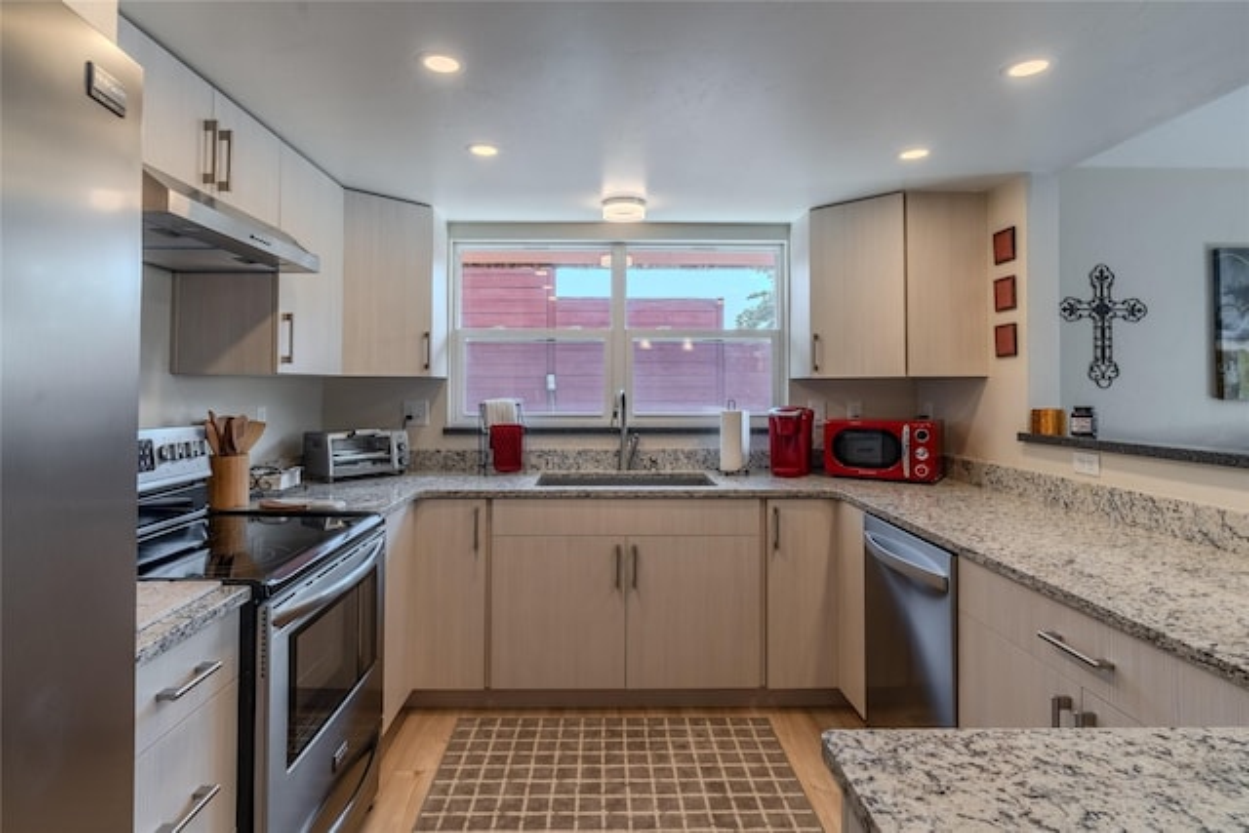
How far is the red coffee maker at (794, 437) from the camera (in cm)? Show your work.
Opposite edges: (791, 406), (791, 477)
Real size parallel to the image plane ≈ 32.4 cm
Apparent size = 477 − 406 = 71 px
Focal length ≈ 660 px
Distance = focal length × real size ÷ apparent size = 660 × 32.4 ÷ 71 = 301.2 cm
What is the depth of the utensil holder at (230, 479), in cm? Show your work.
Opposite edges: (230, 455), (230, 510)
Real size parallel to the image plane ≈ 17.5 cm
Apparent size = 510 − 455 = 55 px
Distance = focal length × real size ÷ apparent size = 660 × 17.5 ÷ 55 = 210.0 cm
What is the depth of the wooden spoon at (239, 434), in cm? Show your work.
Opposite edges: (240, 414), (238, 453)
Real size parallel to the image plane ≈ 12.4 cm
Apparent size = √((240 − 238)² + (453 − 414)²) = 39 px
Distance = focal length × real size ÷ apparent size = 660 × 12.4 ÷ 39 = 209.8 cm
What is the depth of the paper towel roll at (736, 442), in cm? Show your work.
Opposite edges: (734, 409), (734, 474)
Real size parallel to the image plane ≈ 30.1 cm
Apparent size = 474 − 409 = 65 px
Distance = focal length × real size ÷ apparent size = 660 × 30.1 ÷ 65 = 305.6 cm
